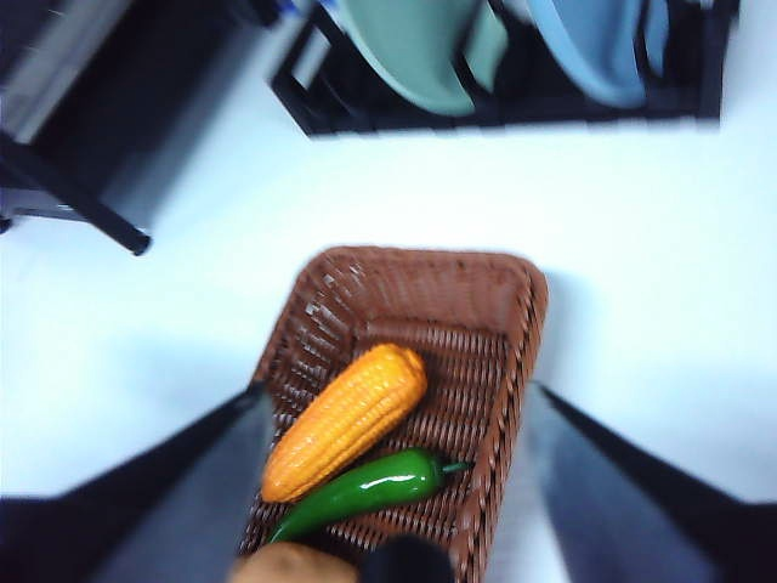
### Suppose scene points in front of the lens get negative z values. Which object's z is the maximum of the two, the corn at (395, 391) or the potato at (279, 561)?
the potato

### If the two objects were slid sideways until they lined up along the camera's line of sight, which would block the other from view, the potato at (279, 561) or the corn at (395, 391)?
the potato

